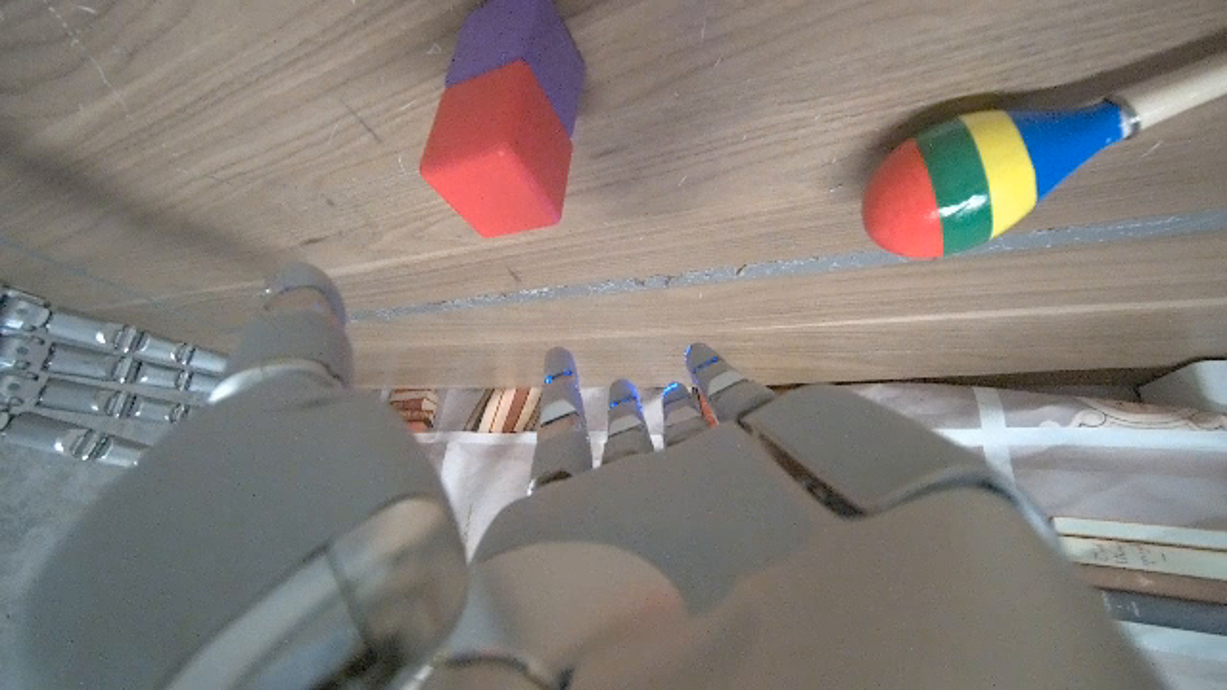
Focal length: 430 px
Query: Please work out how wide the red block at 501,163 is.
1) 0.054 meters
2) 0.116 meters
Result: 1
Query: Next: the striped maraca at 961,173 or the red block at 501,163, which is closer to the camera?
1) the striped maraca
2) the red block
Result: 2
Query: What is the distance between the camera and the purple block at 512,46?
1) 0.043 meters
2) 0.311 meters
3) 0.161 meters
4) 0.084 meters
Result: 3
